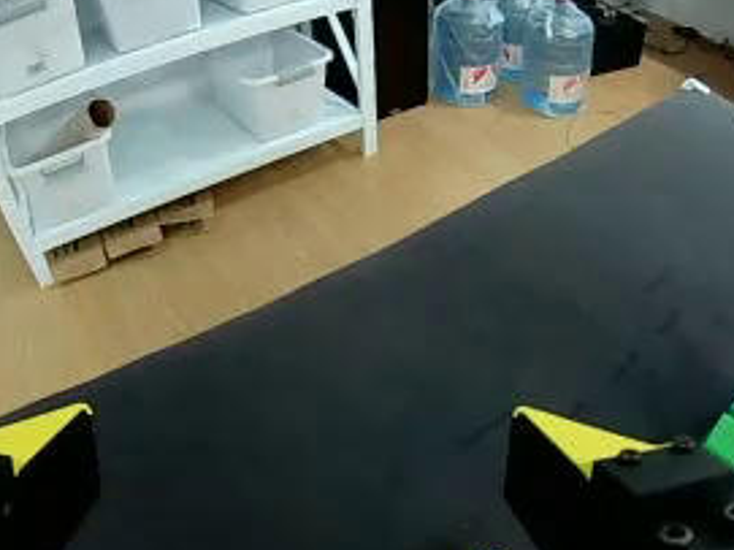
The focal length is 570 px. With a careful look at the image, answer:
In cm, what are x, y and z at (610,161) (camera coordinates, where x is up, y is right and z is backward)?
(11.9, 27.6, -59.0)

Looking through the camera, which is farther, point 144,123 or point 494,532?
point 144,123

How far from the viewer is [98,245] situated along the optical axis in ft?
4.833

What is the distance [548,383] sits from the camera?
395 mm

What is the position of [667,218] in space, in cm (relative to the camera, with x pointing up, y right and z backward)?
(4.9, 30.5, -51.9)

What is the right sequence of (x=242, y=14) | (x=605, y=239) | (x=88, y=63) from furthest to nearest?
(x=242, y=14)
(x=88, y=63)
(x=605, y=239)

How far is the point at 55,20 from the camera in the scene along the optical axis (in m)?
1.052

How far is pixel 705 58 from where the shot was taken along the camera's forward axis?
7.877 ft

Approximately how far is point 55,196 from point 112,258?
25.2 centimetres

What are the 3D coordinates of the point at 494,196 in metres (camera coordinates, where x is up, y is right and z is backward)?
(0.074, 0.125, -0.546)

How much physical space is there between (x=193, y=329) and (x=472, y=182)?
3.071 feet

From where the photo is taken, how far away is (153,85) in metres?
1.689

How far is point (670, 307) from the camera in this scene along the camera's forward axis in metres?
0.438

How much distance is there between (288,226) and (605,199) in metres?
1.166

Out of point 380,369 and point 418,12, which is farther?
point 418,12

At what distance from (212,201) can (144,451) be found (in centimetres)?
141.3

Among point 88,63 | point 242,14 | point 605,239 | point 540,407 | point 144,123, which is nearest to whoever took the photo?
point 540,407

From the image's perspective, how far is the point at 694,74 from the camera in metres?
2.251

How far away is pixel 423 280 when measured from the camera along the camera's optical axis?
18.50 inches

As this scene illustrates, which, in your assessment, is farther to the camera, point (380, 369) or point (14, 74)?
point (14, 74)

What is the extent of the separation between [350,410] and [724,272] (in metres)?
0.368

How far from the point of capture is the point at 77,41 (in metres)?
1.119

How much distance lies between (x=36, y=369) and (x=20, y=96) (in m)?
0.674
